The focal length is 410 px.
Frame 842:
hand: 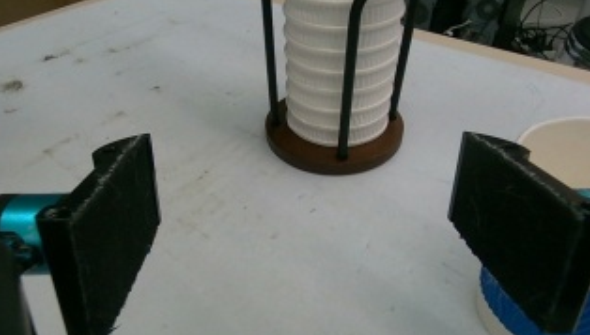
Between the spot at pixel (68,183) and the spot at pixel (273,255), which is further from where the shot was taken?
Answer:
The spot at pixel (68,183).
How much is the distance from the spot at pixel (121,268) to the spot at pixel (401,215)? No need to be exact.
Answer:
Roughly 205 millimeters.
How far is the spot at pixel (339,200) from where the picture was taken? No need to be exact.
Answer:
Roughly 272 millimeters.
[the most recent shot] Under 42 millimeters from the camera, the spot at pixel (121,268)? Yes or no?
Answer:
No.
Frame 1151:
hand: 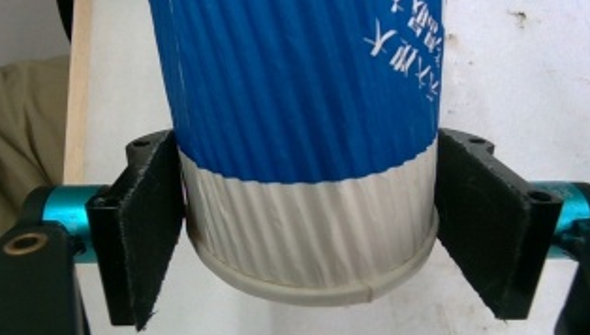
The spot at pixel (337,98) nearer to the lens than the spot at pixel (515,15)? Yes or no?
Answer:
Yes.
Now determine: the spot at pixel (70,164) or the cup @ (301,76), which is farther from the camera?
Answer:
The spot at pixel (70,164).
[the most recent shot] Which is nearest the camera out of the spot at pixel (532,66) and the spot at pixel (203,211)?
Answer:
The spot at pixel (203,211).
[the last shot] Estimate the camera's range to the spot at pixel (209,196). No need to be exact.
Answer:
Roughly 84 millimeters.
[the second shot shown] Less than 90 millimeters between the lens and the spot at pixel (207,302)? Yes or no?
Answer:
No.
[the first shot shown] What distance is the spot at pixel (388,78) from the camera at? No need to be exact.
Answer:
Roughly 281 millimeters.
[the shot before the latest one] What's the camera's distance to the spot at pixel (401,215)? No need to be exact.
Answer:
Roughly 260 millimeters.
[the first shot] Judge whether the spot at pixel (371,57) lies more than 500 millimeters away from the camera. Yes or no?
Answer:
No.
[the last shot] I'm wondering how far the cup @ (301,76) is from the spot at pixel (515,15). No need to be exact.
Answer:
Roughly 246 millimeters.
